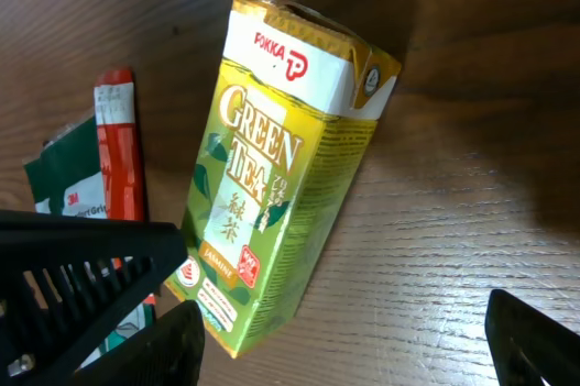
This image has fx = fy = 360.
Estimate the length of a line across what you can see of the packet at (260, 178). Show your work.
Real span ≈ 6.2 cm
Opposite edges: (199, 152), (337, 212)
Span in pixels = √((337 − 199)² + (212 − 152)²) = 150 px
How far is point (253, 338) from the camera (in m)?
0.15
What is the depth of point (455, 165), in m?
0.13
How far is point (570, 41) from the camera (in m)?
0.10
